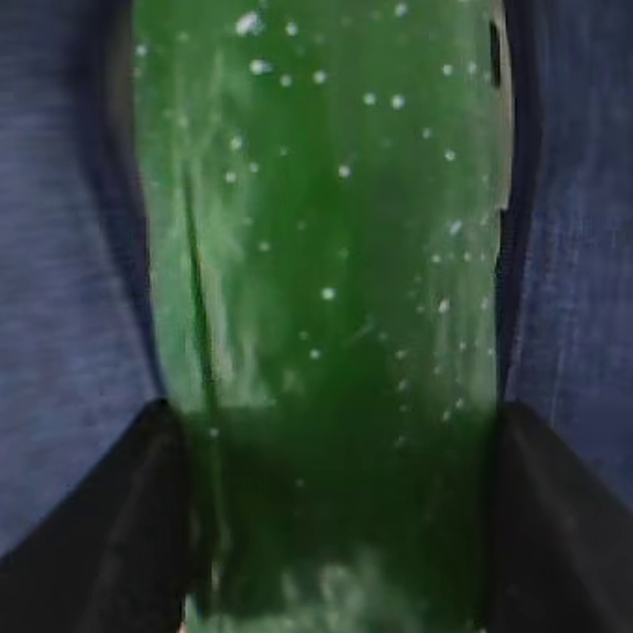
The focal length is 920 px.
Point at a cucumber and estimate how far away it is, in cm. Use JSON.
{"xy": [324, 148], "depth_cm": 9.7}
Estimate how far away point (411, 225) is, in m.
0.100
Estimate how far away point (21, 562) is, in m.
0.081
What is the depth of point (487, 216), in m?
0.107
